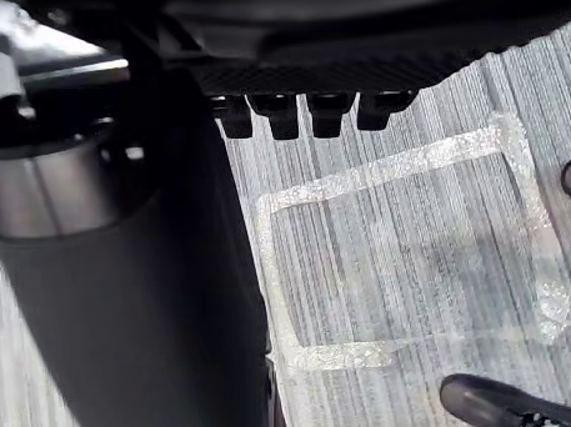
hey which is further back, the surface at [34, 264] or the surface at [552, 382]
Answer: surface at [552, 382]
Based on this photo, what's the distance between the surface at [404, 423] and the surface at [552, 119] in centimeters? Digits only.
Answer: 49.8
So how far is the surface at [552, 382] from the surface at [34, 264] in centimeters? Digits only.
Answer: 64.4
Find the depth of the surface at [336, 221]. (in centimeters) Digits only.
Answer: 64.5
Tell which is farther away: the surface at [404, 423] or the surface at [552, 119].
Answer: surface at [404, 423]
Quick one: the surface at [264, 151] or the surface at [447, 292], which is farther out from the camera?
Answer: surface at [264, 151]
